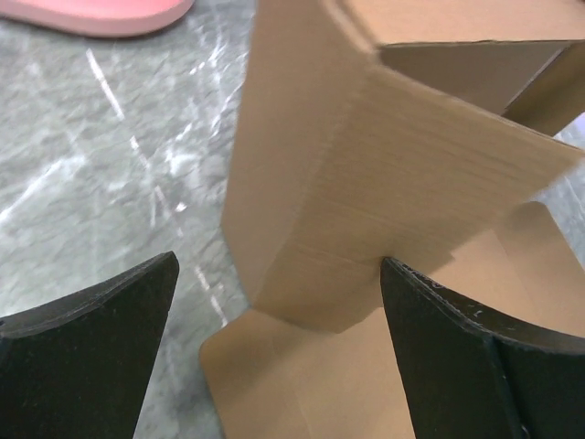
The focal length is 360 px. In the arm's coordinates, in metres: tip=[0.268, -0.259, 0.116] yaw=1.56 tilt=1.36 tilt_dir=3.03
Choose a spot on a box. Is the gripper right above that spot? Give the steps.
Box: at (398, 119)
Going straight down, the gripper lands at: (221, 311)
Gap right in the image ≈ 0.002 m
Gap up in the image ≈ 0.014 m
Image right, in the arm's axes = (cos(yaw), sin(yaw)) = (cos(1.56), sin(1.56)) = (0.011, 1.000)
Image up, in the arm's axes = (-sin(yaw), cos(yaw)) = (-1.000, 0.011)
Move = gap right × image right + gap up × image up = 0.002 × (0.011, 1.000) + 0.014 × (-1.000, 0.011) = (-0.014, 0.002) m
Target = tip + move = (0.268, -0.259) + (-0.014, 0.002) = (0.254, -0.257) m
Length of the move = √((-0.014)² + 0.002²) = 0.014 m
Lined up (within 0.02 m)? 0.014 < 0.02, so yes
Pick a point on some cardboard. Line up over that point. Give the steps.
Cardboard: at (362, 165)
Going straight down, the gripper lands at: (221, 311)
Gap right in the image ≈ 0.004 m
Gap up in the image ≈ 0.012 m
Image right, in the arm's axes = (cos(yaw), sin(yaw)) = (cos(1.56), sin(1.56)) = (0.011, 1.000)
Image up, in the arm's axes = (-sin(yaw), cos(yaw)) = (-1.000, 0.011)
Move = gap right × image right + gap up × image up = 0.004 × (0.011, 1.000) + 0.012 × (-1.000, 0.011) = (-0.012, 0.004) m
Target = tip + move = (0.268, -0.259) + (-0.012, 0.004) = (0.256, -0.255) m
Length of the move = √((-0.012)² + 0.004²) = 0.013 m
Lined up before moving (within 0.02 m)? 0.013 < 0.02, so yes
